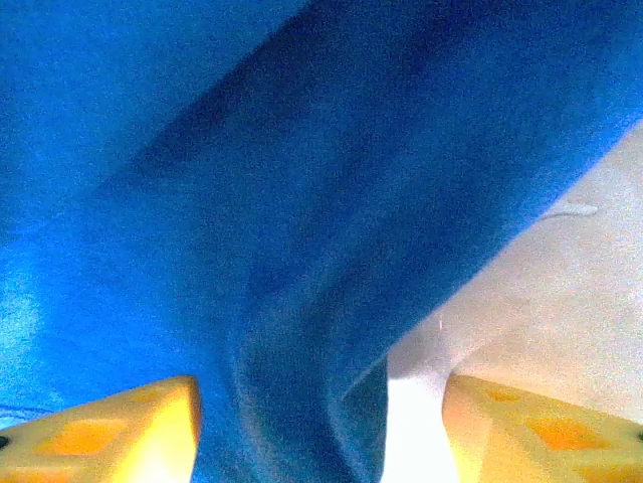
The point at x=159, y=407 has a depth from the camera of 7 cm.
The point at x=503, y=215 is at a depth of 7 cm.
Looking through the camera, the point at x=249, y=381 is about 10 cm away.
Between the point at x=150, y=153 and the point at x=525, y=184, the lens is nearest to the point at x=525, y=184.
